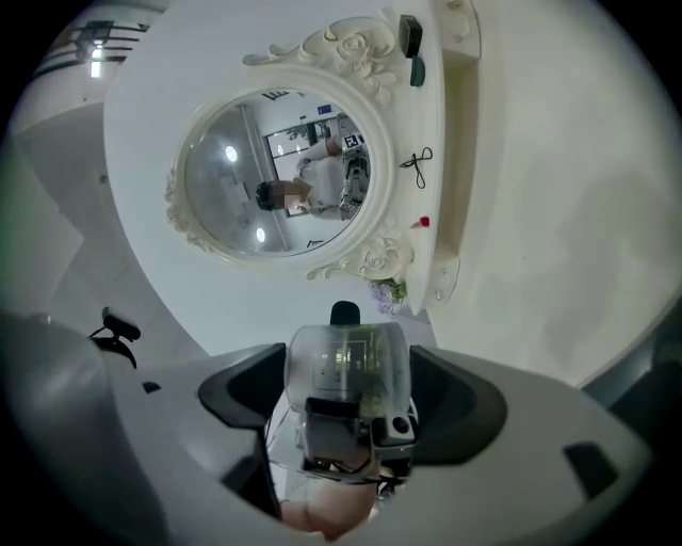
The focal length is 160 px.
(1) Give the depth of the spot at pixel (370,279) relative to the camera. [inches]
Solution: Around 20.9 in.
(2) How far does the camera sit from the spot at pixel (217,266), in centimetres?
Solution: I'd estimate 57.4 cm.
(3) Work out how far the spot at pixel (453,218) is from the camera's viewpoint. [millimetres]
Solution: I'd estimate 324 mm.
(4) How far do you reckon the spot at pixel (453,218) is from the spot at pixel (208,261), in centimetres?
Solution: Just about 86.6 cm.
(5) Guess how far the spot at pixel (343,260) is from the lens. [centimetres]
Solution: 46.7 cm.
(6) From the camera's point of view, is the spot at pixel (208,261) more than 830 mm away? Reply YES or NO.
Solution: NO
